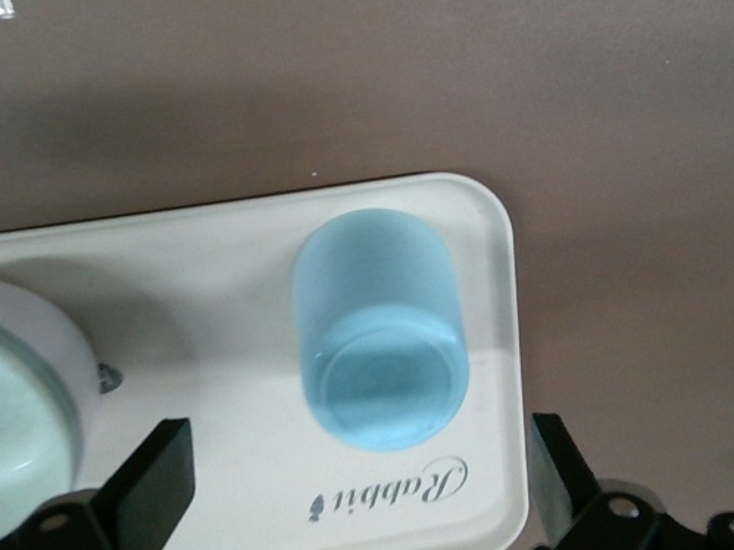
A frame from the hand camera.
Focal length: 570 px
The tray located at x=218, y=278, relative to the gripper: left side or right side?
left

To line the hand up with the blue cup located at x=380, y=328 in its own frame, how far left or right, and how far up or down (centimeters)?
right: 0.4 centimeters and up: 2.3 centimeters

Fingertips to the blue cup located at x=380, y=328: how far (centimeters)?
3.1 centimeters

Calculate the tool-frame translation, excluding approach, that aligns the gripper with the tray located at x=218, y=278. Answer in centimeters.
left: 7.2 centimeters and up: 2.3 centimeters

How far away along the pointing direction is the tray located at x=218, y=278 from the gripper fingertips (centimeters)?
9.6 centimeters

